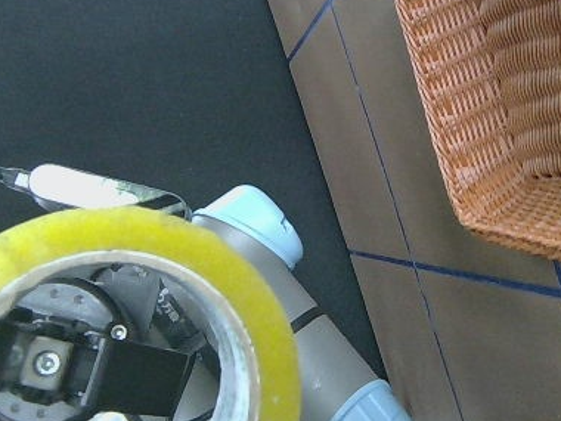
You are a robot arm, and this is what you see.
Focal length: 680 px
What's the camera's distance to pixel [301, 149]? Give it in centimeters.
141.5 cm
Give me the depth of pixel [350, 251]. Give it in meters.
1.384 m
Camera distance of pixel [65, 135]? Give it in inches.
53.6 in
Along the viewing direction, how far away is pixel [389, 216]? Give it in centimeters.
102.8 cm
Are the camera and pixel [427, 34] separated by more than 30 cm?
yes
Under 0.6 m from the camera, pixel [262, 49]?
no
